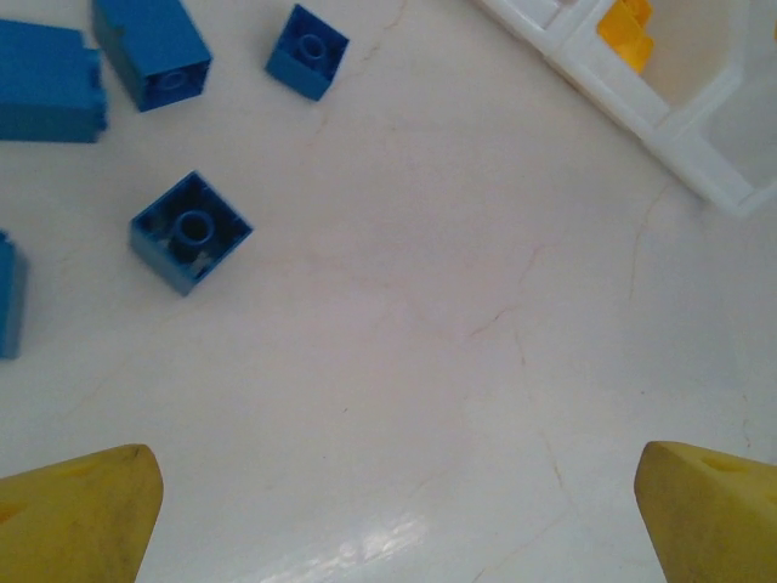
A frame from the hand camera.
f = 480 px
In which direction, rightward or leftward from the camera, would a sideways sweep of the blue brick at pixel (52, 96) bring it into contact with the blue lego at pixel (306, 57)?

rightward

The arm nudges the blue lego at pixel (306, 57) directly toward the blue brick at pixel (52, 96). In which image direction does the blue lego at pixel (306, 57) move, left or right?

left

